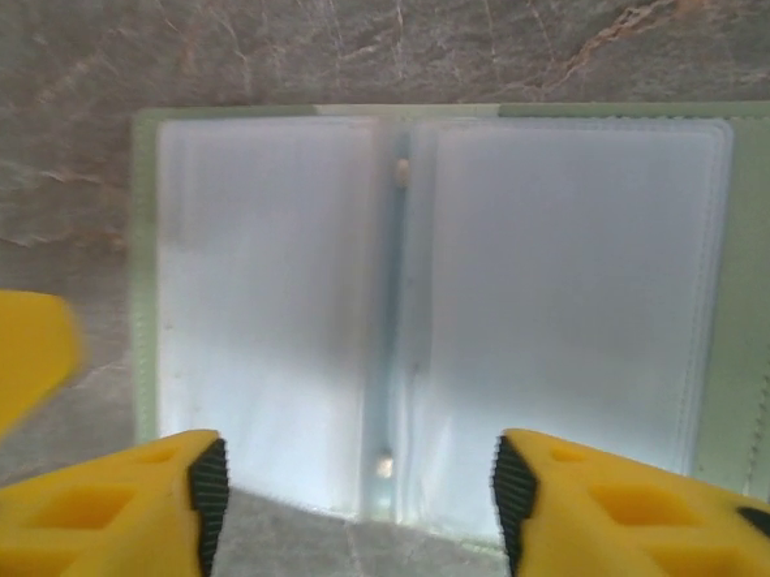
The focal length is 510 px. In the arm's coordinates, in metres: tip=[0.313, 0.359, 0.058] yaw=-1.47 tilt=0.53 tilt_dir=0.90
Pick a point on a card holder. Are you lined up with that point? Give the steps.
Card holder: pixel (431, 304)
Spot straight below the gripper: (407, 398)
Offset right in the image ≈ 0.005 m
Offset up in the image ≈ 0.024 m
Image right, in the arm's axes = (cos(yaw), sin(yaw)) = (cos(-1.47), sin(-1.47)) = (0.101, -0.995)
Image up, in the arm's axes = (-sin(yaw), cos(yaw)) = (0.995, 0.101)
Move = offset right × image right + offset up × image up = 0.005 × (0.101, -0.995) + 0.024 × (0.995, 0.101) = (0.024, -0.003) m
New position = tip + move = (0.313, 0.359) + (0.024, -0.003) = (0.337, 0.356) m
Length of the move = √(0.024² + (-0.003)²) = 0.024 m
Lined up (within 0.02 m)? 0.024 ≥ 0.02, so no
